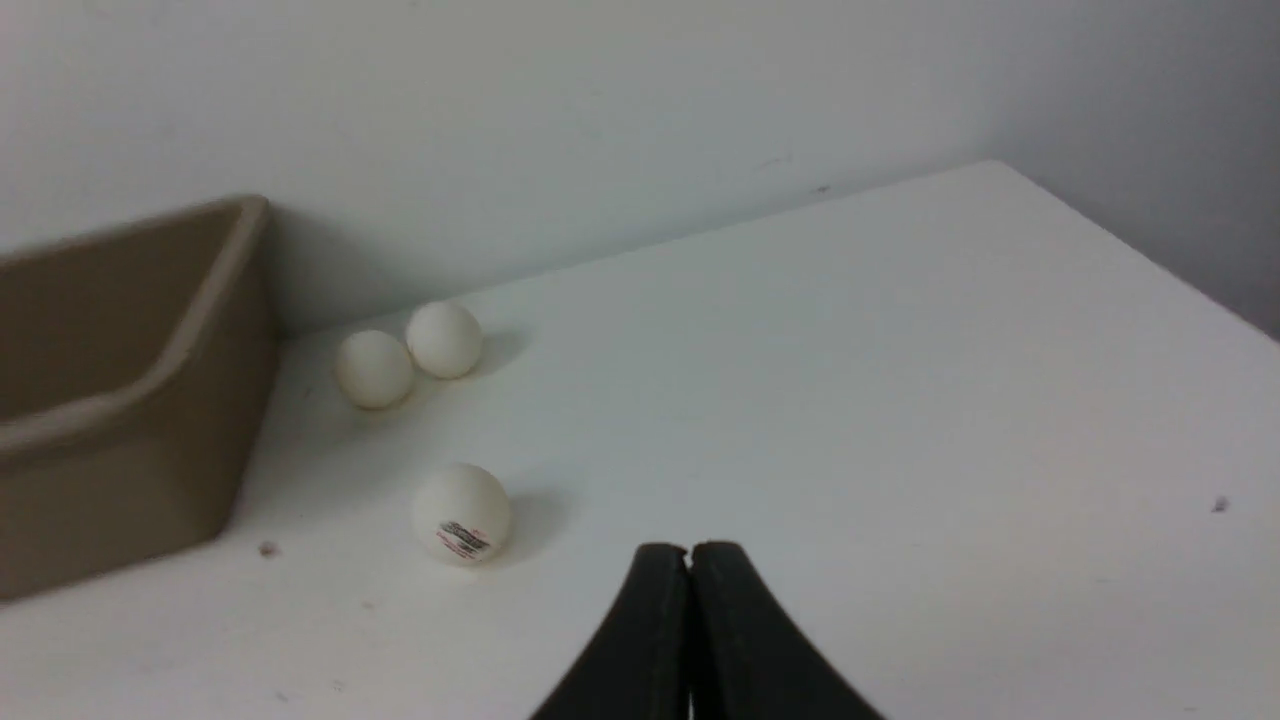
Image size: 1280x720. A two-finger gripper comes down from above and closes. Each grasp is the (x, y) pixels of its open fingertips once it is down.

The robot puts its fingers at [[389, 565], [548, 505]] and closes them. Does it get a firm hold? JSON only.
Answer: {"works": true}

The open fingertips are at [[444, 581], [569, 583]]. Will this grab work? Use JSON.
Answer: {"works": false, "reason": "finger_hits_object"}

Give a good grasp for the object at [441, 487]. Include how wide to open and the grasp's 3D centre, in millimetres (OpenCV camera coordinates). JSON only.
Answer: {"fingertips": [[399, 566], [538, 506]], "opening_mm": 62, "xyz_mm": [-80, 68, 385]}

